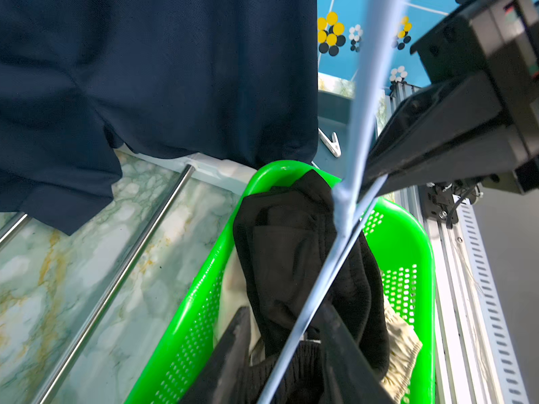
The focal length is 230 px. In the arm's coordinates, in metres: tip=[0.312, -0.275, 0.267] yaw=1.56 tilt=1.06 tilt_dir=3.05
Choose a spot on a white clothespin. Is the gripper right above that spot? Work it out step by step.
White clothespin: at (330, 143)
Going straight down, the gripper lands at: (260, 334)
Error right in the image ~ 0.140 m
Error up in the image ~ 0.339 m
Image right, in the arm's axes = (cos(yaw), sin(yaw)) = (cos(1.56), sin(1.56)) = (0.011, 1.000)
Image up, in the arm's axes = (-sin(yaw), cos(yaw)) = (-1.000, 0.011)
Move = error right * image right + error up * image up = 0.140 * (0.011, 1.000) + 0.339 * (-1.000, 0.011) = (-0.337, 0.144) m
Goal = tip + move = (0.312, -0.275) + (-0.337, 0.144) = (-0.025, -0.131) m
Distance to move = sqrt((-0.337)**2 + 0.144**2) = 0.366 m
Lined up (within 0.02 m)? 0.366 >= 0.02, so no
